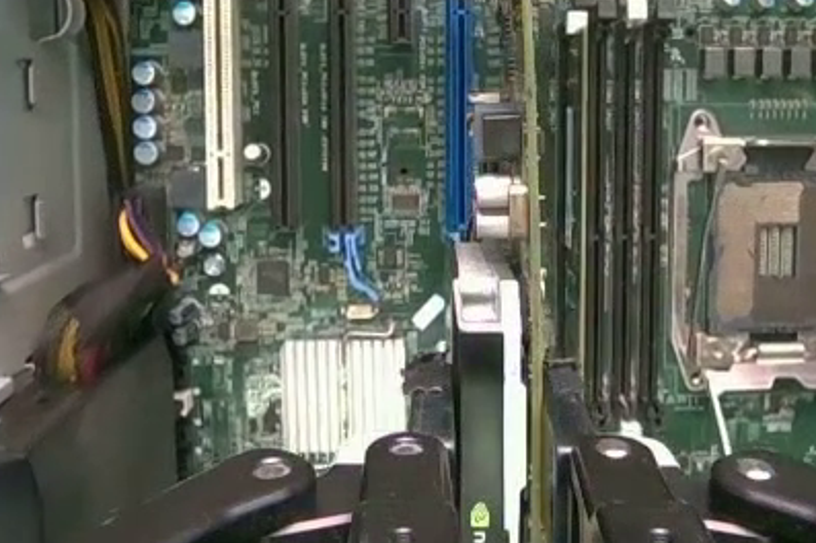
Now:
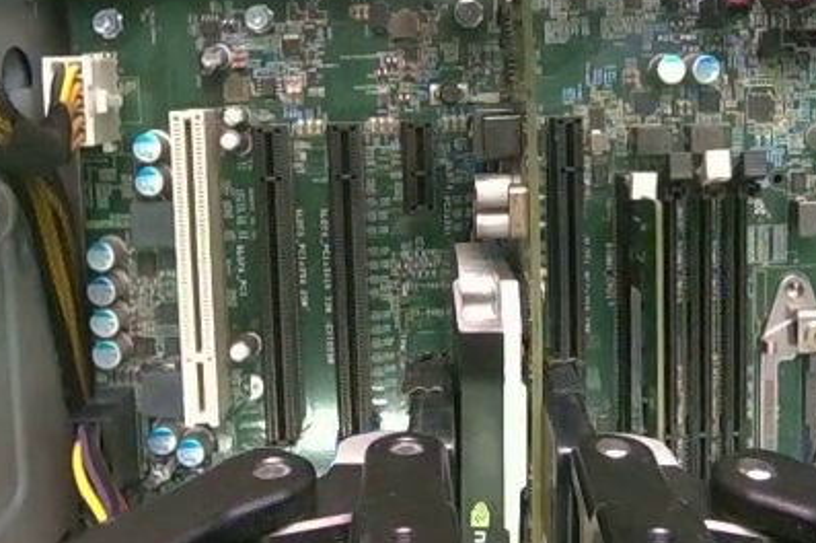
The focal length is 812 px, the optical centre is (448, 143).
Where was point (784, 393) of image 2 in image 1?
[692, 208]
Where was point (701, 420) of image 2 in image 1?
[624, 225]
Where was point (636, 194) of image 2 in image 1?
[570, 29]
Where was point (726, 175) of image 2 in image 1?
[643, 17]
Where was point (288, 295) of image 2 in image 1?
[293, 112]
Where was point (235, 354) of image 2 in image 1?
[249, 154]
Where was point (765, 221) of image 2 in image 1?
[680, 66]
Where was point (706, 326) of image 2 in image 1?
[629, 148]
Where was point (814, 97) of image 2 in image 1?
out of view
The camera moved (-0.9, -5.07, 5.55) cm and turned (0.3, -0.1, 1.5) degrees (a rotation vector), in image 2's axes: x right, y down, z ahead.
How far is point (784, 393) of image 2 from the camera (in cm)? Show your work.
In image 1: (692, 208)
Lens distortion: small
With the camera's turn undone = (692, 208) rotated by (-0.3, 0.1, -1.5) degrees = (695, 206)
Shift in y = 206 - 393 = -187 px
Pixels from centre = 206 - 143 = 63 px
Depth = (focal length * move down - pixels from centre * move ahead) / shift = (812 * (-5.07) - 63 * 5.55) / (-187) = (-4116.84 - 349.65) / (-187) = -4466.49 / (-187) = 23.9 cm
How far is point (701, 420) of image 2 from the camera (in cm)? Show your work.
In image 1: (624, 225)
Lens distortion: small
With the camera's turn undone = (624, 225) rotated by (-0.3, 0.1, -1.5) degrees = (628, 225)
Shift in y = 225 - 420 = -195 px
Pixels from centre = 225 - 143 = 82 px
Depth = (focal length * move down - pixels from centre * move ahead) / shift = (812 * (-5.07) - 82 * 5.55) / (-195) = (-4116.84 - 455.1) / (-195) = -4571.94 / (-195) = 23.4 cm
